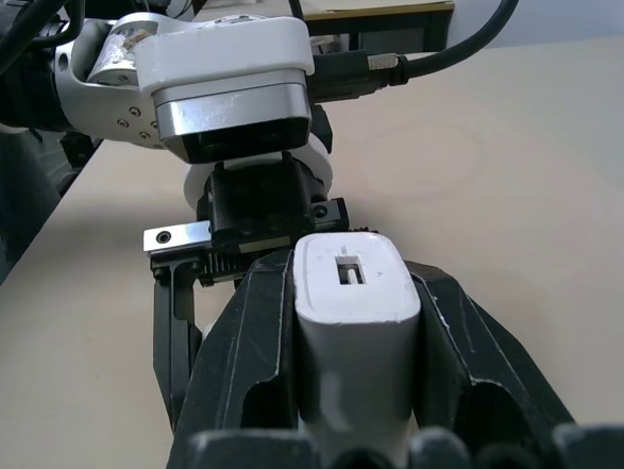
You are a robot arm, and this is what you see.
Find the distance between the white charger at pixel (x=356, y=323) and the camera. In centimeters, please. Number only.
6.7
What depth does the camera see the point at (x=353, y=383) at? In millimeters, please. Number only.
71
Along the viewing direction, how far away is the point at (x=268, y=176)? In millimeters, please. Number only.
152
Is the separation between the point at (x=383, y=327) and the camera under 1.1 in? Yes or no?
no
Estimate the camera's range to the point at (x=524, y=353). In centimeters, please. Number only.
6.4
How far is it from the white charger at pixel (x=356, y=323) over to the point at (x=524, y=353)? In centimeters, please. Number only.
2.6
